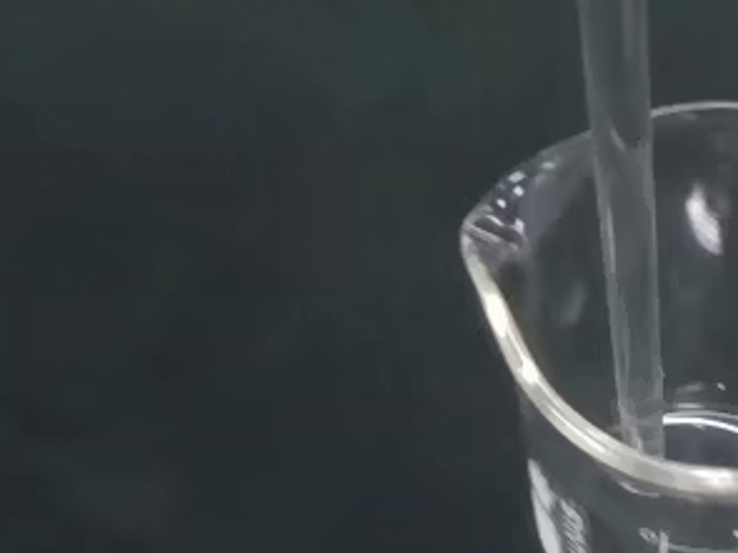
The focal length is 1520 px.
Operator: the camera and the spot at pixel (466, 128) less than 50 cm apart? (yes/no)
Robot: yes
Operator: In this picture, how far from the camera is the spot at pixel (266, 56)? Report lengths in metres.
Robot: about 0.403 m
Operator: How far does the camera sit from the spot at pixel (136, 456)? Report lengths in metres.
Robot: about 0.342 m
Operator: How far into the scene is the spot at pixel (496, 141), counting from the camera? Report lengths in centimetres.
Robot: about 37.6 cm
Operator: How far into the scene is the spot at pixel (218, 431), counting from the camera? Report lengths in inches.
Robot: about 13.5 in
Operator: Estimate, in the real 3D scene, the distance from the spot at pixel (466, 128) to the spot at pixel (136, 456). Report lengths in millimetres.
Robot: about 115 mm
